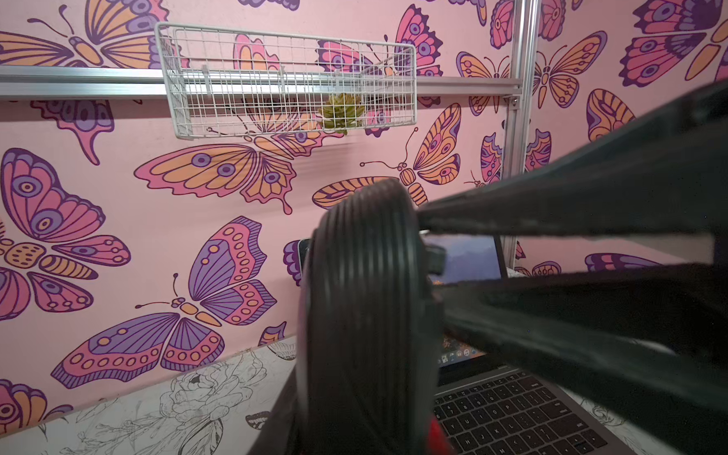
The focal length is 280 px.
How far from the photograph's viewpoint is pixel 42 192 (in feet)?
1.071

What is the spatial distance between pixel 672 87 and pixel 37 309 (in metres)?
0.963

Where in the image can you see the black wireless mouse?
[364,317]

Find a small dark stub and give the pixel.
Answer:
[434, 259]

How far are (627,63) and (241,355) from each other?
799mm

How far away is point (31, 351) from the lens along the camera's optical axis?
35.3 cm

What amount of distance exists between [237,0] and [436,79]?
1.169 feet

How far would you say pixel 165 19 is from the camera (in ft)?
1.151

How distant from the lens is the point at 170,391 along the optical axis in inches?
15.41

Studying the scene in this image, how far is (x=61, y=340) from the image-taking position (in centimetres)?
36.6

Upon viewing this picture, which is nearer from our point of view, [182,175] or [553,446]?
[553,446]

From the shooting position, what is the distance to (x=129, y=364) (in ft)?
1.347

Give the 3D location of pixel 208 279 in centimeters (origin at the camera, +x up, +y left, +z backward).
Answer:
(-7.8, 25.3, -44.3)

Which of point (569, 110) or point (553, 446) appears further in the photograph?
point (569, 110)

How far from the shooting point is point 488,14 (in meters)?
0.578

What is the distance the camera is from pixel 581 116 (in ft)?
1.823

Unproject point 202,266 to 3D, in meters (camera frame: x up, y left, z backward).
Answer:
(-0.058, 0.259, -0.435)

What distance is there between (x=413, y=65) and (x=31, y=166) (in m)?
0.498
